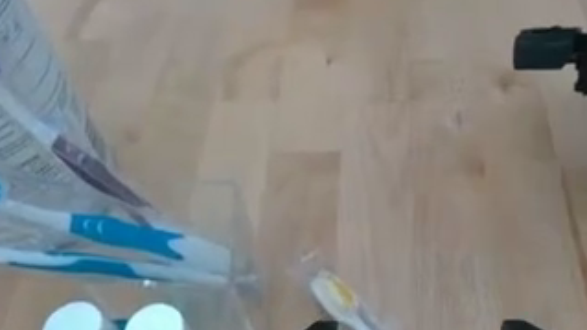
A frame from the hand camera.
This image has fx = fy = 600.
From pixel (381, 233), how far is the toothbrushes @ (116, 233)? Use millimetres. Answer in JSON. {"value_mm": 153}
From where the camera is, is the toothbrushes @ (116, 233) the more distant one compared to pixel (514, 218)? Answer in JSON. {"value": false}
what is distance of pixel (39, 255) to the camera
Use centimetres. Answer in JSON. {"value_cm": 23.1}
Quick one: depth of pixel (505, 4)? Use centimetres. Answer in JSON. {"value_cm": 46.6}
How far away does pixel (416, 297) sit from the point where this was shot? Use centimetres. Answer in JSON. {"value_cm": 30.9}
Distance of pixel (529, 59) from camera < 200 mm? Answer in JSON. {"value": false}
